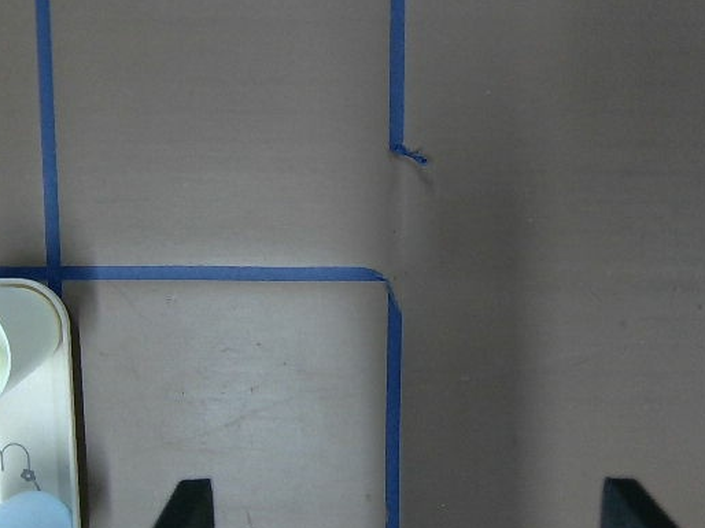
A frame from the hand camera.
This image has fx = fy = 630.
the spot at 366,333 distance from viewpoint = 44.8 cm.
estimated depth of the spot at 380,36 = 42.5 cm.
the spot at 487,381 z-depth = 44.9 cm.
